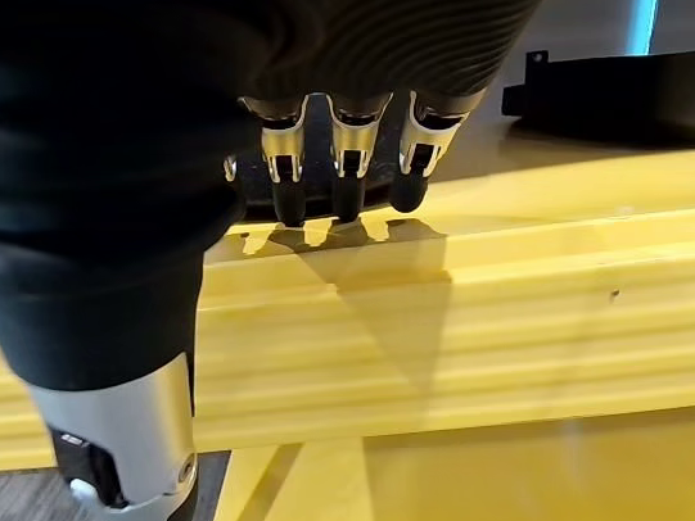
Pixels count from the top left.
Guess how far the spot at pixel 131,478 is from the lens. Answer in a sentence. The z-distance from the camera to the spot at pixel 131,478 is 2.8 inches.
What's the length of the vector from the spot at pixel 501,356 to the spot at pixel 131,478? Answer in a sentence. The real-world distance between the spot at pixel 501,356 and the spot at pixel 131,478 is approximately 3.9 inches.
From this vantage point, how far off is the spot at pixel 576,388? Answer in a sentence. Relative to the camera, the spot at pixel 576,388 sits at a depth of 4.9 inches.
is the camera less than 1 inch away from the spot at pixel 341,5
Write 1 for yes and 0 for no. 0
Tell me the distance from the camera to the spot at pixel 350,187. Answer in a sentence. The distance from the camera to the spot at pixel 350,187 is 6.5 inches.
Is the spot at pixel 501,356 less than 2 inches from the camera? Write 1 for yes and 0 for no. 0
